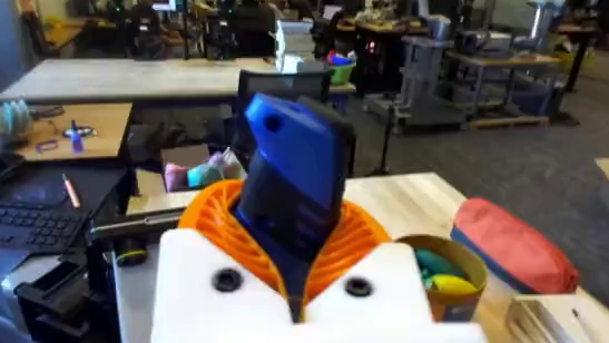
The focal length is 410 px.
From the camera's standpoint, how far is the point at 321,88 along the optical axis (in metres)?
2.022

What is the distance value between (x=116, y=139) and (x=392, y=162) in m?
2.534

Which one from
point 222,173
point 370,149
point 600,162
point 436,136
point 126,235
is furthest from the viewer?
point 436,136

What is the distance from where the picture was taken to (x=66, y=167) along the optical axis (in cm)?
91.0

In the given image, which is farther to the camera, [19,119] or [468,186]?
[468,186]

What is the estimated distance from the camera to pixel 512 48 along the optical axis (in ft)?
14.756

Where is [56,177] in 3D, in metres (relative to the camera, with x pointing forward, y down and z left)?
(0.880, 0.013, 0.549)

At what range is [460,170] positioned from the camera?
3434mm

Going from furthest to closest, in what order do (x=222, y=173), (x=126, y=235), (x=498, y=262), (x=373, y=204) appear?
1. (x=222, y=173)
2. (x=373, y=204)
3. (x=498, y=262)
4. (x=126, y=235)

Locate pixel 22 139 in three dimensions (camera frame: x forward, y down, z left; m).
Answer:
(1.383, -0.111, 0.982)

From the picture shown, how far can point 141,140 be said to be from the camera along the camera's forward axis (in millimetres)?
2474

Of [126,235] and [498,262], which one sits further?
[498,262]

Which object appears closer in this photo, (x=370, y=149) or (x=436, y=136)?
(x=370, y=149)

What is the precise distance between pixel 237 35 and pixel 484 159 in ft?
7.828

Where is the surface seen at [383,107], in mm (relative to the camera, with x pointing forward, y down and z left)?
(4207, -657, -806)

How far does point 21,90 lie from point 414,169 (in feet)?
9.013

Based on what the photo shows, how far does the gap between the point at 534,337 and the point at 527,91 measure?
4.906 m

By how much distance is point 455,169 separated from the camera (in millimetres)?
3451

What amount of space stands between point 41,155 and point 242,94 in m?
0.869

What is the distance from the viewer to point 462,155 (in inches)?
147.16

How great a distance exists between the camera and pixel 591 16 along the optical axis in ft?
17.714

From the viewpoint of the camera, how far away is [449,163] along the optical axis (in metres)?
3.562

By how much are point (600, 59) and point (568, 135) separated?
253.3 cm
